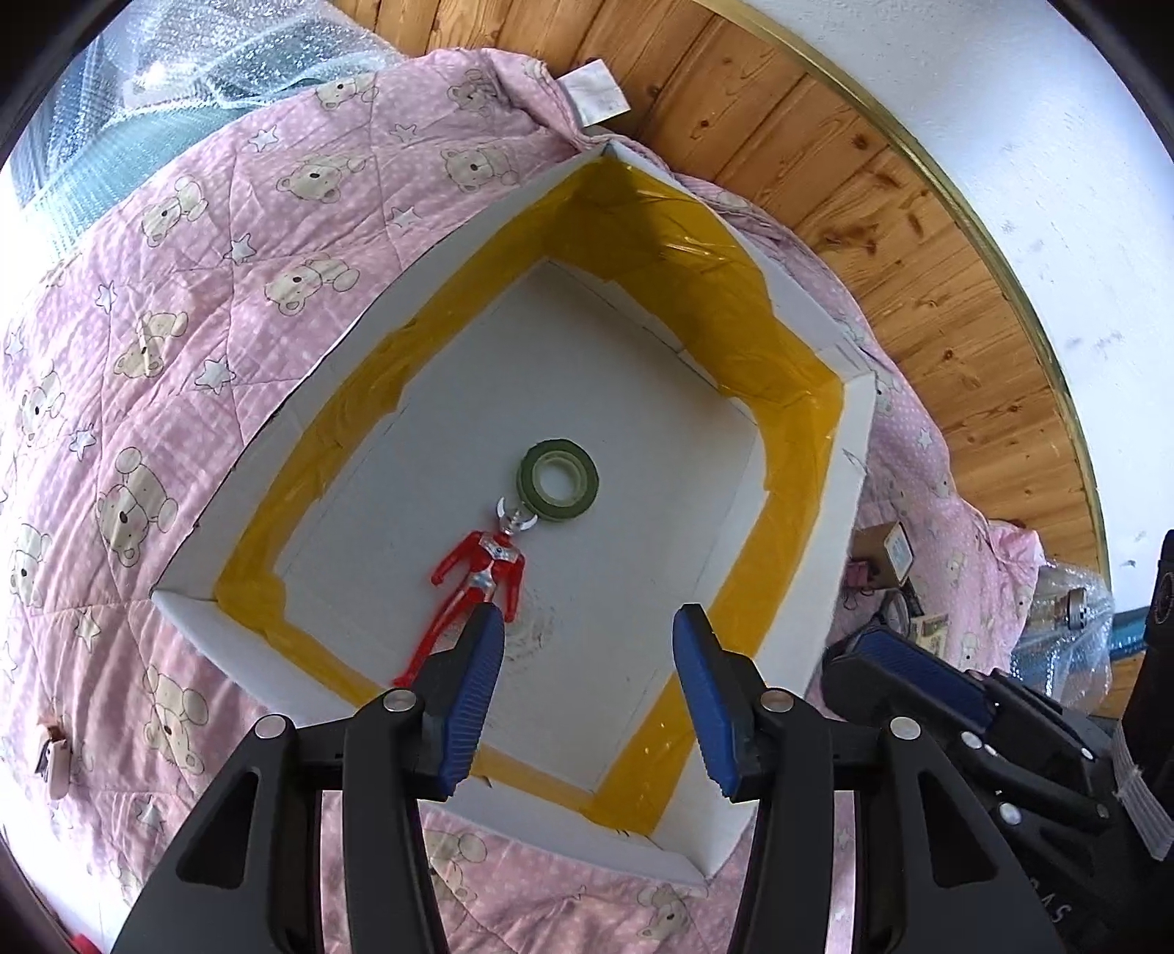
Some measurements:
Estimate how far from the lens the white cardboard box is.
11.3 inches
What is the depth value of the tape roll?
10.5 inches
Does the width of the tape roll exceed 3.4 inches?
No
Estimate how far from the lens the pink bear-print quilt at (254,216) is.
8.3 inches
